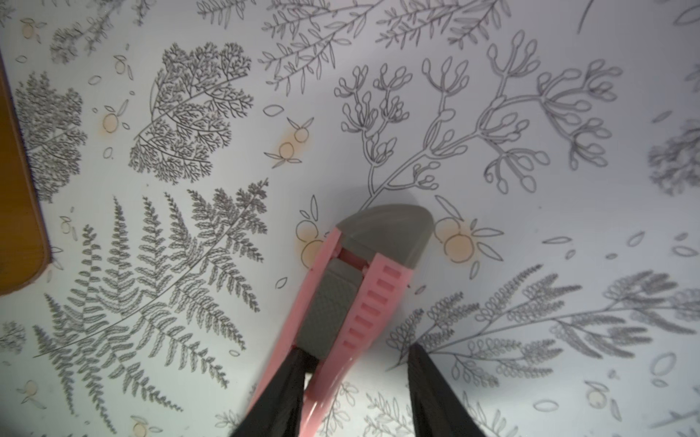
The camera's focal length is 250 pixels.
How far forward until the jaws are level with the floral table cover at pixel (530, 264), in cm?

About 1.2 cm.

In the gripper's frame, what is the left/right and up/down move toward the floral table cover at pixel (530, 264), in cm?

Right by 6.4 cm, up by 3.4 cm.

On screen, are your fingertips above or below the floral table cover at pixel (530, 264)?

Below.

